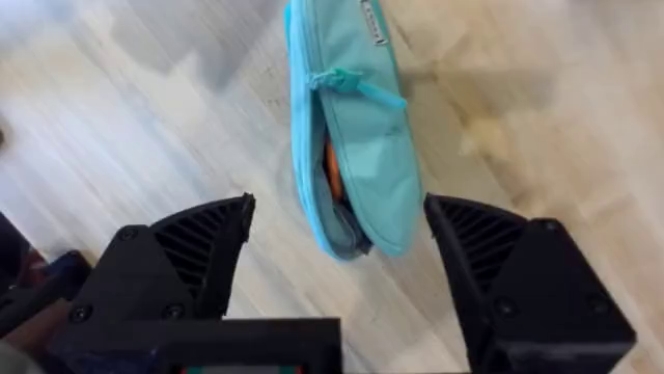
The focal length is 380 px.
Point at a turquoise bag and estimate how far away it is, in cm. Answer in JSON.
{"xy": [353, 136], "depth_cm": 28.5}
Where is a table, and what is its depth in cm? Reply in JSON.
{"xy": [126, 115], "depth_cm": 37.6}
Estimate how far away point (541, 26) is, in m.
0.318
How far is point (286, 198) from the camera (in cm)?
38.2
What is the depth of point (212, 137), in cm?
37.3
